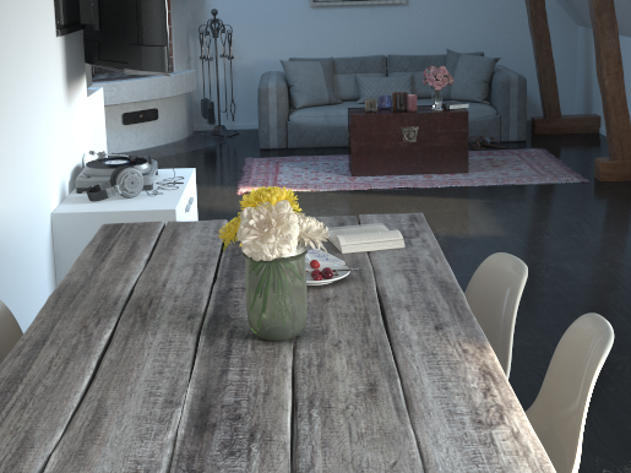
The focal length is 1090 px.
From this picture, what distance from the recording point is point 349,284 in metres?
3.02

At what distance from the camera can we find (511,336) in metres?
3.03

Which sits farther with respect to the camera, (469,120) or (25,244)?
(469,120)

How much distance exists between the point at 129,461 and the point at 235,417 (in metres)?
0.26

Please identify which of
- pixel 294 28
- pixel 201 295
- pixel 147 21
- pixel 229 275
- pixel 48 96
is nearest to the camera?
pixel 201 295

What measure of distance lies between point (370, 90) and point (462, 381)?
794 centimetres

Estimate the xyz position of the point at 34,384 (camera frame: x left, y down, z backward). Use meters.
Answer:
(0.61, 0.32, -2.38)

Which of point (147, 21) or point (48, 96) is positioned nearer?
point (48, 96)

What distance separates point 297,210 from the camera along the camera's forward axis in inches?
100

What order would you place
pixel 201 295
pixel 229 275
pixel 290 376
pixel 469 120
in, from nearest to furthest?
1. pixel 290 376
2. pixel 201 295
3. pixel 229 275
4. pixel 469 120

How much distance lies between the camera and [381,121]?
330 inches

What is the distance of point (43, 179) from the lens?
512 centimetres

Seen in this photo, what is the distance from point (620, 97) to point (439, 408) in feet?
20.4

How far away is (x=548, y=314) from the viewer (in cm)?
516

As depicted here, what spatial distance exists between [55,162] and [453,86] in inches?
213

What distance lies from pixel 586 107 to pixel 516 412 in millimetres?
8955

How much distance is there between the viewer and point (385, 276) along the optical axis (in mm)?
3099

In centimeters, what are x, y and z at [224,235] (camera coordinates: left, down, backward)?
(21, 0, -257)

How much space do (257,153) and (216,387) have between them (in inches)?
290

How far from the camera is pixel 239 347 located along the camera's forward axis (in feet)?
8.41

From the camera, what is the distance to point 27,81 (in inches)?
191

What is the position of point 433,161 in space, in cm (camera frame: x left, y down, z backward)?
(-92, -59, -847)

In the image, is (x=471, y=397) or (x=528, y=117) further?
(x=528, y=117)
